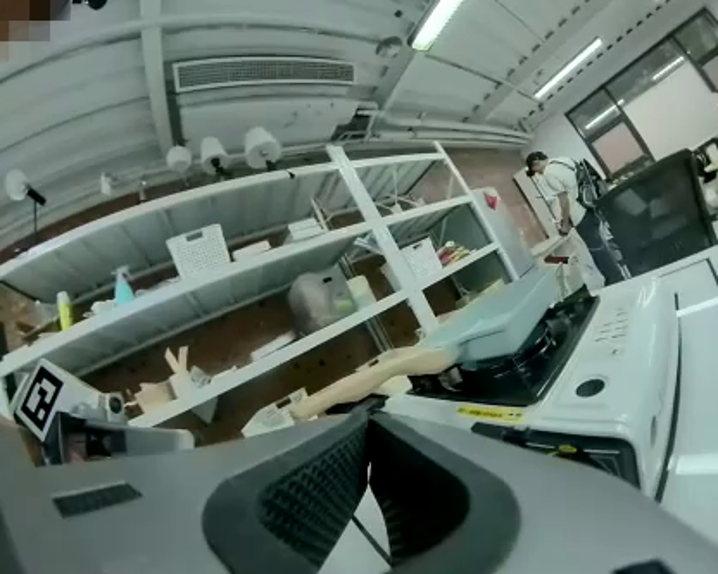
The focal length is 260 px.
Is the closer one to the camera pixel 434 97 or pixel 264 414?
pixel 264 414

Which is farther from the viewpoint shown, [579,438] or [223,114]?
[223,114]

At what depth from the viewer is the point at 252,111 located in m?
1.543

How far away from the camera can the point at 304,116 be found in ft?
5.900

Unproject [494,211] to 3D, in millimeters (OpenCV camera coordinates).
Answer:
(1166, -655, 2039)

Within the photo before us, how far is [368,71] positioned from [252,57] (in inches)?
46.02

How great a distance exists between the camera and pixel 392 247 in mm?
1410

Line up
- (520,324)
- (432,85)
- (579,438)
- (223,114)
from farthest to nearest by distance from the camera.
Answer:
(432,85) → (223,114) → (520,324) → (579,438)

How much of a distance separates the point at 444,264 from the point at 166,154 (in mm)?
2160

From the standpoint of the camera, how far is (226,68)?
121.7cm

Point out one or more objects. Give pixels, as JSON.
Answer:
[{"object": "pan", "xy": [510, 302]}]

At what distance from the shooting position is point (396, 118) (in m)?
2.280

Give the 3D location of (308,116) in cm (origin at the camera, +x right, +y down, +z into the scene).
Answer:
(-41.2, -133.6, 181.6)

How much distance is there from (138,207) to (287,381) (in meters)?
1.288

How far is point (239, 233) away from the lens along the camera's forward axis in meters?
1.629

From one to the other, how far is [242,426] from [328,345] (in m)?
0.767

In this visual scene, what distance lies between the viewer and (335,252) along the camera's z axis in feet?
5.364

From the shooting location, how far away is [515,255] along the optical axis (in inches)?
77.85
